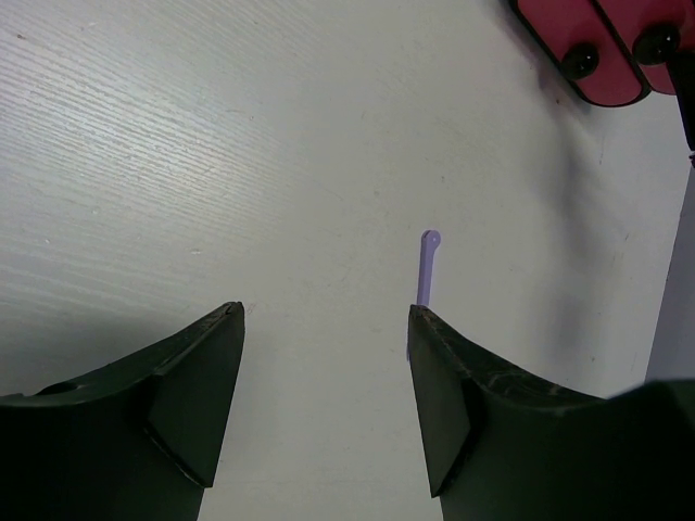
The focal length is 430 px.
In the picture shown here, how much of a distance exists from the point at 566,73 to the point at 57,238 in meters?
0.427

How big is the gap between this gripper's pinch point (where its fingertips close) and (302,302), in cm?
13.5

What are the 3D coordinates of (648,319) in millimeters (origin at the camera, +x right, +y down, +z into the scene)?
(452, 80, 616)

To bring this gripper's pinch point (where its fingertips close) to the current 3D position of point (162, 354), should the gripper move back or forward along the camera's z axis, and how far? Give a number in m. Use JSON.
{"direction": "back", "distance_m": 0.053}

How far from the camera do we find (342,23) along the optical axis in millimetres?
279

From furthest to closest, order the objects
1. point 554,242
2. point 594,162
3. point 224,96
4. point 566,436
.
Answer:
point 594,162 → point 554,242 → point 224,96 → point 566,436

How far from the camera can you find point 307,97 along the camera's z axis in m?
0.270

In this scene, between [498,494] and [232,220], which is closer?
[498,494]

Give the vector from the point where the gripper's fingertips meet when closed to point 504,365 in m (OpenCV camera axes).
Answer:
(0.040, 0.004, -0.060)

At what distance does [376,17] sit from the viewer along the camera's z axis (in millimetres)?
294

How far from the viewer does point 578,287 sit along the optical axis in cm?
48.8

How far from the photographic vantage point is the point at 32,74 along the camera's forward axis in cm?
19.1

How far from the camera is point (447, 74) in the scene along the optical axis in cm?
33.8

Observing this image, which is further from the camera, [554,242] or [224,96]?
[554,242]

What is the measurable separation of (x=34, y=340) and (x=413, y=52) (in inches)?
11.85

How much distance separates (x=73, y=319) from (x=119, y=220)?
54 mm

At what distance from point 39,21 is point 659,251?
0.745 metres

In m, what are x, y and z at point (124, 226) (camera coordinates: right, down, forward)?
(-0.111, -0.020, 0.218)

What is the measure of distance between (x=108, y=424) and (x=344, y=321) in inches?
9.53

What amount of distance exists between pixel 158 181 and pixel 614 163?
0.521 m

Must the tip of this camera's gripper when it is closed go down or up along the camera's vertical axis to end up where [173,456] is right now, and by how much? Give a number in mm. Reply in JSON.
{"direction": "down", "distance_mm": 24}

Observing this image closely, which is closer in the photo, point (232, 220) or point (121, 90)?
point (121, 90)

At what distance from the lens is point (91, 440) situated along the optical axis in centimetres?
6.1

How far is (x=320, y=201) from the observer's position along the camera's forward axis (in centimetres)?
28.3

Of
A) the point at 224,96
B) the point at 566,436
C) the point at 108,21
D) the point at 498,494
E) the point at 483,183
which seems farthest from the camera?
the point at 483,183

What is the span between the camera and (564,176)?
44.9cm

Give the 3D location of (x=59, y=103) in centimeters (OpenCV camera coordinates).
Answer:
(-13.1, -7.6, 19.8)
